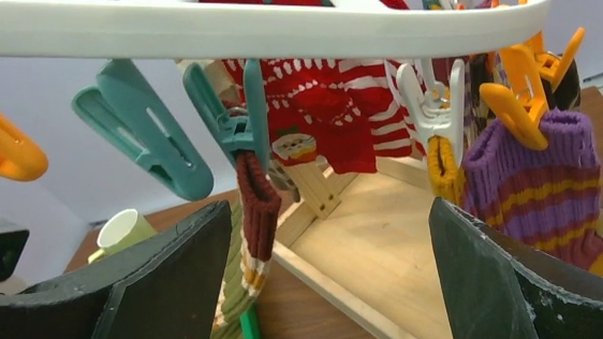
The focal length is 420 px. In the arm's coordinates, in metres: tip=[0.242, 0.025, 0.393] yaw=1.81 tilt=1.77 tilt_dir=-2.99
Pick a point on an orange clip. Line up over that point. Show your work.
Orange clip: pixel (8, 151)
Spot straight below the gripper: below the image
Error right in the image ≈ -0.102 m
Error up in the image ≈ 0.015 m
Image right, in the arm's axes = (cos(yaw), sin(yaw)) = (cos(1.81), sin(1.81)) = (-0.237, 0.972)
Image up, in the arm's axes = (-sin(yaw), cos(yaw)) = (-0.972, -0.237)
Move = error right * image right + error up * image up = -0.102 * (-0.237, 0.972) + 0.015 * (-0.972, -0.237) = (0.010, -0.103) m
Goal = tip + move = (0.242, 0.025) + (0.010, -0.103) = (0.252, -0.078) m
Length of the move = sqrt(0.010^2 + (-0.103)^2) = 0.103 m
Lined up before moving (within 0.02 m)? 0.103 >= 0.02, so no
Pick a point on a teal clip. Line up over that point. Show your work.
Teal clip: pixel (122, 108)
Spot straight below the gripper: below the image
Error right in the image ≈ -0.052 m
Error up in the image ≈ 0.017 m
Image right, in the arm's axes = (cos(yaw), sin(yaw)) = (cos(1.81), sin(1.81)) = (-0.237, 0.972)
Image up, in the arm's axes = (-sin(yaw), cos(yaw)) = (-0.972, -0.237)
Move = error right * image right + error up * image up = -0.052 * (-0.237, 0.972) + 0.017 * (-0.972, -0.237) = (-0.004, -0.055) m
Goal = tip + move = (0.242, 0.025) + (-0.004, -0.055) = (0.238, -0.030) m
Length of the move = sqrt((-0.004)^2 + (-0.055)^2) = 0.055 m
Lined up before moving (within 0.02 m)? 0.055 >= 0.02, so no
